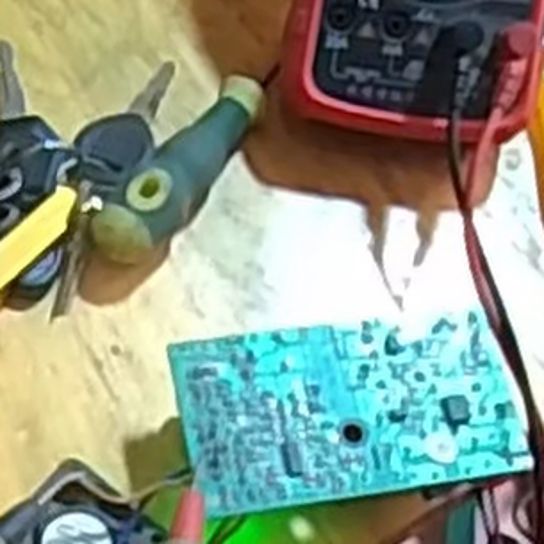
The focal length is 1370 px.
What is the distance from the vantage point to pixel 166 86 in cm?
48.9

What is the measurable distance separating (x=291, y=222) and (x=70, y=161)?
0.078 meters

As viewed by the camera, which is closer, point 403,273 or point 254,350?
point 254,350

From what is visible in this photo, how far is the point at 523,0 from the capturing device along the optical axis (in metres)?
0.462

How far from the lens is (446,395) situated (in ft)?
1.349

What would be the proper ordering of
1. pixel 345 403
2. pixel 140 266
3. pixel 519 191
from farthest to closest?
1. pixel 519 191
2. pixel 140 266
3. pixel 345 403

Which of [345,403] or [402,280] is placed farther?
[402,280]

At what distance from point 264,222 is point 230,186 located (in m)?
0.018

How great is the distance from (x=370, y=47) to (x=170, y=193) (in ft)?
0.276

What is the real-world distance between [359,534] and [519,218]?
0.440 feet

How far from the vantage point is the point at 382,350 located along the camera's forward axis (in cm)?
41.7

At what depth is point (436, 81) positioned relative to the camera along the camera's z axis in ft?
1.520

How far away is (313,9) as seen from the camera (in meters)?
0.459

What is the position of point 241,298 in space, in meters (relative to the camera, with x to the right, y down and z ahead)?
(-0.010, 0.009, 0.456)

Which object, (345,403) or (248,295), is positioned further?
(248,295)

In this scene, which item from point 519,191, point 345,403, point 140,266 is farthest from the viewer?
point 519,191

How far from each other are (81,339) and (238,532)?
8.0 centimetres

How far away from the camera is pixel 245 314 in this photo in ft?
1.488

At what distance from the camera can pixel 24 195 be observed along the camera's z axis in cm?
44.7

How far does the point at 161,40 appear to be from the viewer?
50.0cm

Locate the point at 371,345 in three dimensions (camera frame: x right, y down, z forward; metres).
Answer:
(0.030, 0.022, 0.416)

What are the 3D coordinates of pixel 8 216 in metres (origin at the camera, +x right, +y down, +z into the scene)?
(-0.086, -0.018, 0.443)

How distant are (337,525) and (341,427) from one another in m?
0.035
